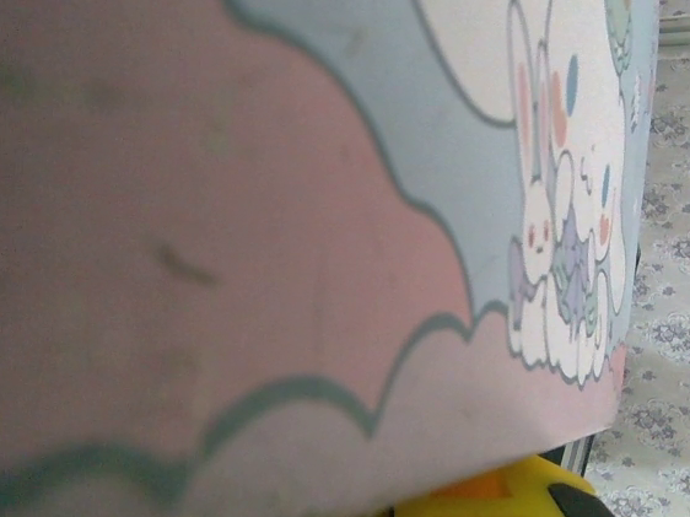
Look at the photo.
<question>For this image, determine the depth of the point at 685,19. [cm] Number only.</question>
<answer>65.7</answer>
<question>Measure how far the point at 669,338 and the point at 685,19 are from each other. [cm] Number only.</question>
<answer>44.5</answer>
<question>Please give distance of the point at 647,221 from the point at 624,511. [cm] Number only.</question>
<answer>38.6</answer>
